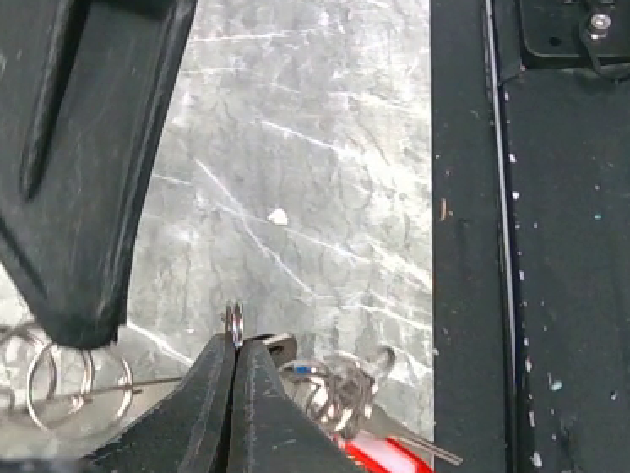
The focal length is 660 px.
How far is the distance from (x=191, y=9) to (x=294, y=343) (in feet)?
0.564

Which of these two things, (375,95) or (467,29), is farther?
(467,29)

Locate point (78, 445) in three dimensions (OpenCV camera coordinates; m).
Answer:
(-0.101, 0.089, 0.271)

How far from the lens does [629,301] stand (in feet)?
0.952

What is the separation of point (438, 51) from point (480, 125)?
0.053 meters

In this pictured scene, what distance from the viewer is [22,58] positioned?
0.422 ft

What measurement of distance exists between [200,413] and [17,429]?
218mm

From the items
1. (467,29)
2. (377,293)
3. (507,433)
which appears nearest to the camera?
(507,433)

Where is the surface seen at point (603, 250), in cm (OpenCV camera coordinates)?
(12.8, 0.7, 30.2)

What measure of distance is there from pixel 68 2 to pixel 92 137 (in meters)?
0.026

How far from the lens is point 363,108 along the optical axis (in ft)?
1.142

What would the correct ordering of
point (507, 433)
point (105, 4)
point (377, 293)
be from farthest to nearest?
point (377, 293) → point (507, 433) → point (105, 4)

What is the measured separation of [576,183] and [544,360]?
0.294ft

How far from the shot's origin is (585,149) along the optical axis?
0.327 meters

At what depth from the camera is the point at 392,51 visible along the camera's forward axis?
365 millimetres

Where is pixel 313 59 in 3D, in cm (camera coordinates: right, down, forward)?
(-0.2, -9.5, 36.5)

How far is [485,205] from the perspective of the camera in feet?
1.059

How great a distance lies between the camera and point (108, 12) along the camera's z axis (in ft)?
0.438

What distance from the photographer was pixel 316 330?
0.292m

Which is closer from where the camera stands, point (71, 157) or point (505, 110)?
point (71, 157)

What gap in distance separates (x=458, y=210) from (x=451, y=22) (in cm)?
12.0

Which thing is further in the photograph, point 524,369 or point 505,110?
point 505,110

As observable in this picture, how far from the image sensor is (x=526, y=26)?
0.355 meters
